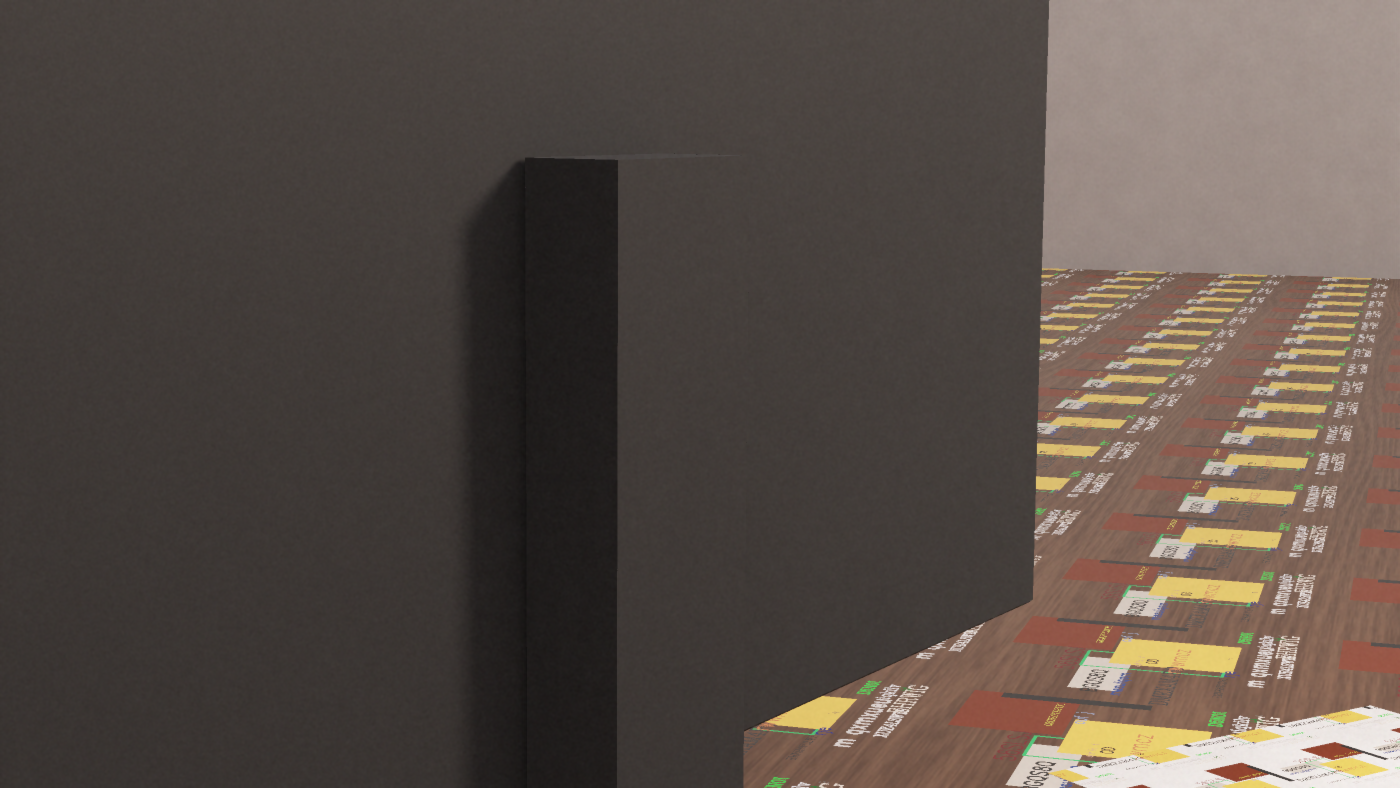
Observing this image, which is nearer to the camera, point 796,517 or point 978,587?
point 796,517

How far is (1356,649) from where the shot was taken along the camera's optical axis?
1.20 metres

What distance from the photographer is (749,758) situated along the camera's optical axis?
996 mm

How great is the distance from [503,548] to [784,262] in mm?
137

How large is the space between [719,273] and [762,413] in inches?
3.24

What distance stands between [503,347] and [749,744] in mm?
556

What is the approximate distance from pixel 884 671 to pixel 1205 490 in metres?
0.62

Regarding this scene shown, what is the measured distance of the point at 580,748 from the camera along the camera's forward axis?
502 mm

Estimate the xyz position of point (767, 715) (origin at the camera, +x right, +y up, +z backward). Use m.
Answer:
(0.018, -0.088, -0.607)

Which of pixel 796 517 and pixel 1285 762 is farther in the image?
pixel 1285 762

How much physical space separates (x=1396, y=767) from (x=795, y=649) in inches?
18.78

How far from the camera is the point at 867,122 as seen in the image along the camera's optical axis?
0.63m

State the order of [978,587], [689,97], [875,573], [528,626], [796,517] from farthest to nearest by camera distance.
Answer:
[978,587]
[875,573]
[796,517]
[689,97]
[528,626]

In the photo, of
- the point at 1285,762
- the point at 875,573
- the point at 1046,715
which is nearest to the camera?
the point at 875,573

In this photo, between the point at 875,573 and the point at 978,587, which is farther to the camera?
the point at 978,587

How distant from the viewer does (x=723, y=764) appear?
1.761 ft

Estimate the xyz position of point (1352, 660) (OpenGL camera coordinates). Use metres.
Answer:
(0.347, -0.142, -1.180)

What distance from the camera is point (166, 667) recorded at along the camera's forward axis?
0.41 metres

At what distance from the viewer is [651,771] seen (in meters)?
0.51

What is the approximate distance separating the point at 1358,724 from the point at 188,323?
2.568ft

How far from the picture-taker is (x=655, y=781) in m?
0.51

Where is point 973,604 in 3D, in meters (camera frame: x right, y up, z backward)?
(0.088, -0.068, -0.715)

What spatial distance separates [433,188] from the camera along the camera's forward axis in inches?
18.45
